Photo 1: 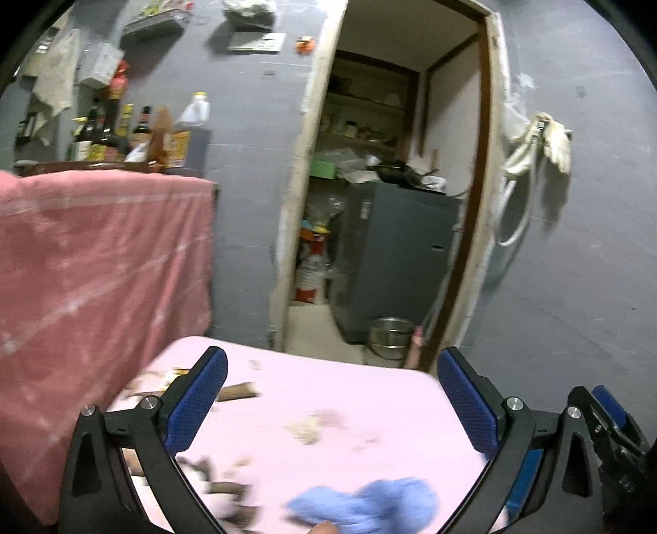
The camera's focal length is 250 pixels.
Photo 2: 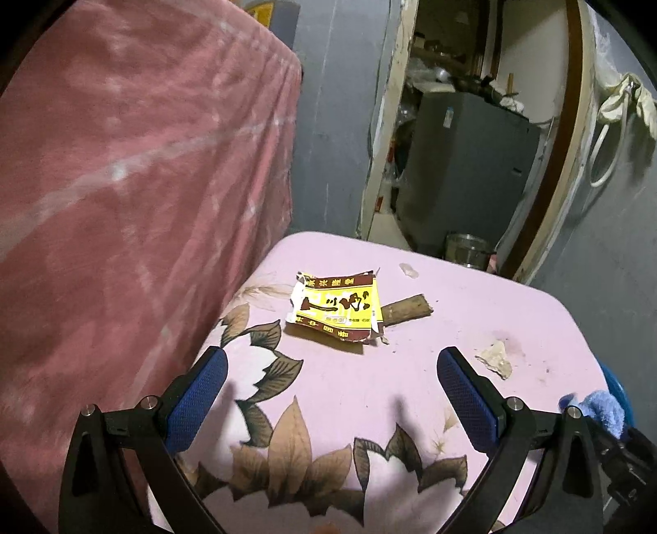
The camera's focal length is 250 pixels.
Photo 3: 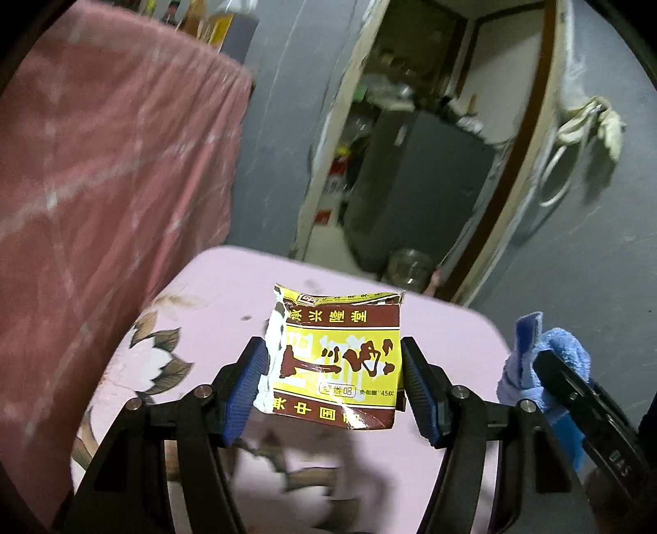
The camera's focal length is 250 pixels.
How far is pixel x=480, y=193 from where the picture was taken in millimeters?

1081 mm

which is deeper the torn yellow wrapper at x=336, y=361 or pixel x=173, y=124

pixel x=173, y=124

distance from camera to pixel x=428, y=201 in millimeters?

1081 mm

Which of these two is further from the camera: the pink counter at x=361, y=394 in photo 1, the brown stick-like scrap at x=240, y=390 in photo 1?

the pink counter

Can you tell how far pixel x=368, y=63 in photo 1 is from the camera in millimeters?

1542 mm

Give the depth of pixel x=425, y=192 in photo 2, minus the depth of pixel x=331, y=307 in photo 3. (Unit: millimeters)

1009 mm

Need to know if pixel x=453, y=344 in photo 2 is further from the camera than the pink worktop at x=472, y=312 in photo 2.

no

